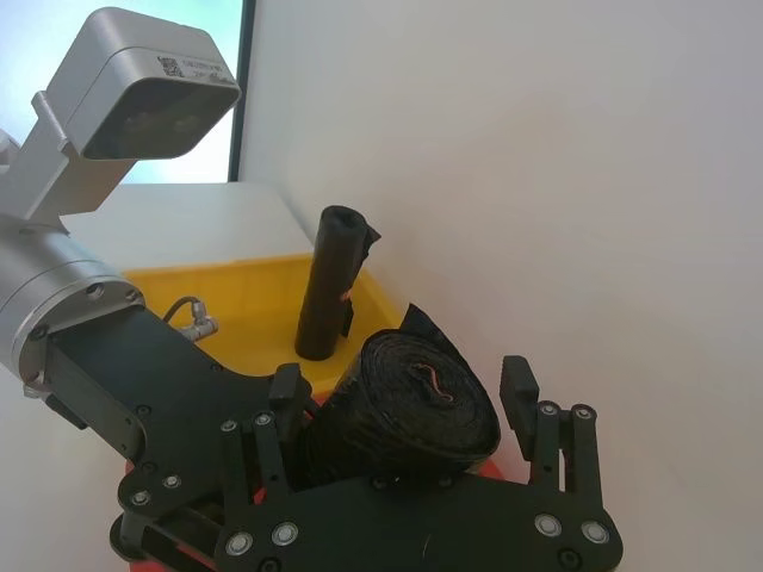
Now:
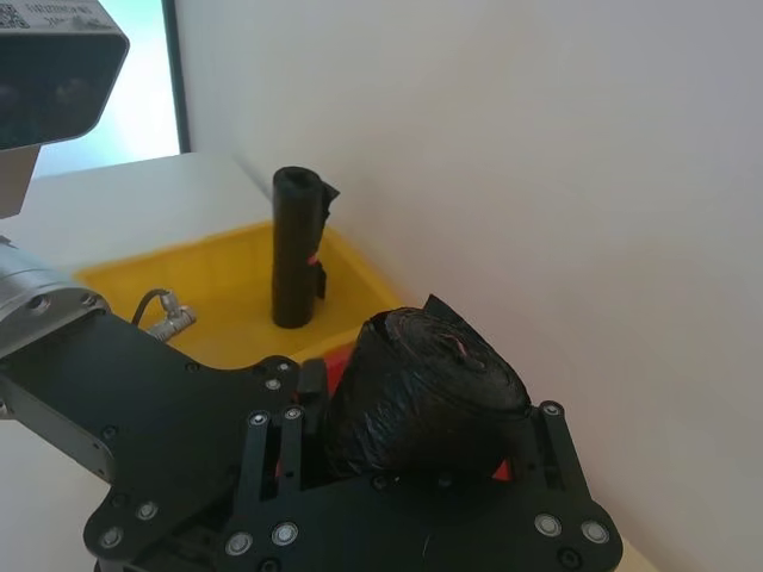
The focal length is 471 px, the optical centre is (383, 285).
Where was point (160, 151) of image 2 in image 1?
[210, 178]
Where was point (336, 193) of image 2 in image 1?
[378, 237]
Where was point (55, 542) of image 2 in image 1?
[49, 534]
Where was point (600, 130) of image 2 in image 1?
[640, 212]
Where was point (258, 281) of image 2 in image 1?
[285, 310]
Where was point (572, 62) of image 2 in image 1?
[620, 147]
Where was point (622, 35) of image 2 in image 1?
[670, 129]
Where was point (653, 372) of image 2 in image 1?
[671, 454]
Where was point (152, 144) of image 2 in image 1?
[202, 169]
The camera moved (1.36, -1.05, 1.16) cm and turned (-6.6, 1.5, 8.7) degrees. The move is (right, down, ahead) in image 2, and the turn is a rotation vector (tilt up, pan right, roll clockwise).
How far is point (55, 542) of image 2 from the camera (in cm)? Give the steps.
Match in image 1: (49, 534)
Lens distortion: small
Without the rotation = (49, 534) rotated by (6.6, -1.5, -8.7) degrees = (86, 518)
Parallax in x = 86 - 55 = 31 px
Pixels from centre = 86 - 383 = -297 px
Depth = (focal length * move right - pixels from centre * move ahead) / parallax = (471 * 1.36 - (-297) * 1.16) / 31 = (640.56 - (-344.52)) / 31 = 985.08 / 31 = 31.8 cm
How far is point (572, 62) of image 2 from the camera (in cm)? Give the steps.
Match in image 1: (620, 147)
Lens distortion: small
Without the rotation = (620, 147) rotated by (6.6, -1.5, -8.7) degrees = (587, 53)
Parallax in x = 587 - 572 = 15 px
Pixels from centre = 587 - 383 = 204 px
Depth = (focal length * move right - pixels from centre * move ahead) / parallax = (471 * 1.36 - 204 * 1.16) / 15 = (640.56 - 236.64) / 15 = 403.92 / 15 = 26.9 cm
